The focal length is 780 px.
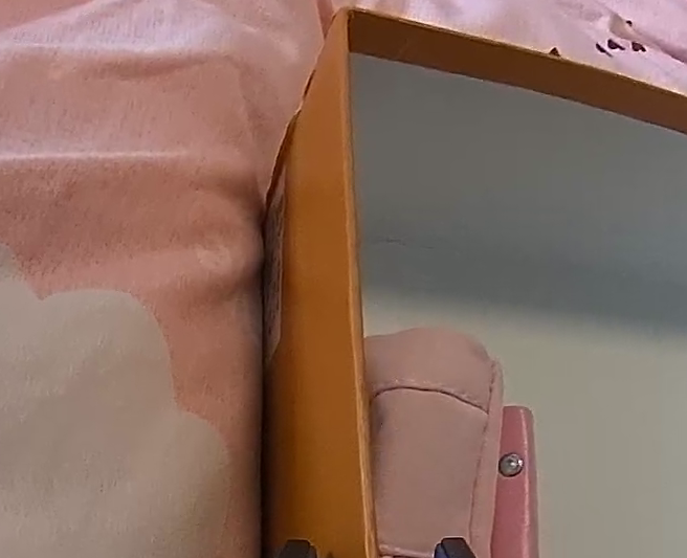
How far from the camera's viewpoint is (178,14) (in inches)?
10.60

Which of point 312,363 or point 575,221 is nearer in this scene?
point 312,363

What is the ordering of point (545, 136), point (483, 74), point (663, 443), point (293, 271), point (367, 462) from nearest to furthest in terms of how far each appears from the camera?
1. point (367, 462)
2. point (293, 271)
3. point (483, 74)
4. point (545, 136)
5. point (663, 443)

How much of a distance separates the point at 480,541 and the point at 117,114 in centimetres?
15.4

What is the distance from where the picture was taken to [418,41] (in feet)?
0.768

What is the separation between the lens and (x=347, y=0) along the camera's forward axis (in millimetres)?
361

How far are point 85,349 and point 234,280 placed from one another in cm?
7.2

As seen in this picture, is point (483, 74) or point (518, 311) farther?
point (518, 311)

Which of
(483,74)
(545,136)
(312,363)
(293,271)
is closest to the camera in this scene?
(312,363)

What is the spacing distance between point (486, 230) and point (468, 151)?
54 mm

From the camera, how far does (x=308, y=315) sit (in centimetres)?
20.0

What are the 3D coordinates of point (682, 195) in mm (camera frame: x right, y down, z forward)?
(140, -38, 304)

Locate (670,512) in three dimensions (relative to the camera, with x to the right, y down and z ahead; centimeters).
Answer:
(13.8, 9.6, 29.8)

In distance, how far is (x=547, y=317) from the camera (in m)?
0.335

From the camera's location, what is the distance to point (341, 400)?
16.6cm

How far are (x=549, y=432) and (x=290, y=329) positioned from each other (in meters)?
0.138

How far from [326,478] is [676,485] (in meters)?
0.206

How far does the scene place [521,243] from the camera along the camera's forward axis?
33.5cm

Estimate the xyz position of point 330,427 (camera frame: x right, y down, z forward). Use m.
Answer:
(-0.003, 0.033, 0.172)

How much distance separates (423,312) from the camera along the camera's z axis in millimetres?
317

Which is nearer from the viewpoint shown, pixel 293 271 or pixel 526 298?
pixel 293 271

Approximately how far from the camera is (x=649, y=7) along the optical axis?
515mm

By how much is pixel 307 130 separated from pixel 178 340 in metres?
0.074
